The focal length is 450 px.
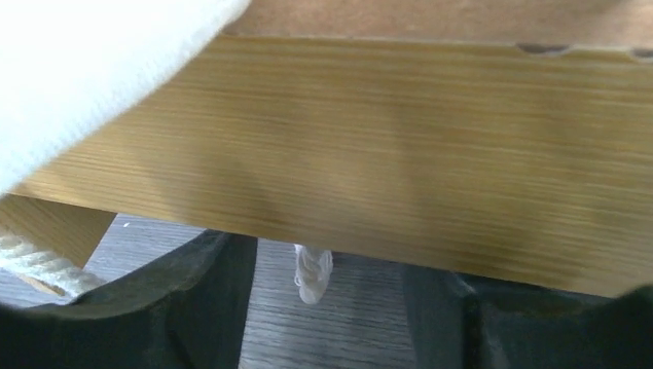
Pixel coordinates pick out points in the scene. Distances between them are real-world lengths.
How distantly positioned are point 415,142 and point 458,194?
0.012 m

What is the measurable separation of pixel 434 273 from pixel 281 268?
0.403 feet

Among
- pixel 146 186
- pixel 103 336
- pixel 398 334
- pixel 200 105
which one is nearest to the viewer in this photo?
pixel 103 336

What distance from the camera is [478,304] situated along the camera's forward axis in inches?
2.84

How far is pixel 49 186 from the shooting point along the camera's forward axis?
112 mm

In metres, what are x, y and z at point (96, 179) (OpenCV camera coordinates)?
(-0.053, -0.001, 0.103)

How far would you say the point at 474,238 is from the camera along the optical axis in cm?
7.7

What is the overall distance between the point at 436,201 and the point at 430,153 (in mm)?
11

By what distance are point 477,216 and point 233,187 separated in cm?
4.6

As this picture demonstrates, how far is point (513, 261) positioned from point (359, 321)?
11.6cm

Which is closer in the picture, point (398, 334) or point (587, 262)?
point (587, 262)

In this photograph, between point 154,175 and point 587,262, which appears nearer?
point 587,262

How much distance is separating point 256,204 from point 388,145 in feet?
0.113

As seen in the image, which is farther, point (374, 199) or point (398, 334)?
point (398, 334)

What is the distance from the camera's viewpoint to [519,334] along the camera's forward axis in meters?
0.055

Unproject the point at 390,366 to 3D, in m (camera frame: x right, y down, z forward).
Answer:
(0.024, 0.069, 0.170)

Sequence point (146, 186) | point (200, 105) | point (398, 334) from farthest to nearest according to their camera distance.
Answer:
point (398, 334), point (146, 186), point (200, 105)

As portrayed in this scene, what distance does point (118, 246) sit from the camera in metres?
0.254

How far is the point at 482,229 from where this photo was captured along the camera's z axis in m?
0.075

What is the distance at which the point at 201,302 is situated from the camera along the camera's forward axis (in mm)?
92

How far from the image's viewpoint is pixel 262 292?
0.207 metres

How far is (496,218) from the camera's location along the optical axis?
0.071 metres

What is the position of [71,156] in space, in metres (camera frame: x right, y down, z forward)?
(-0.057, -0.006, 0.099)
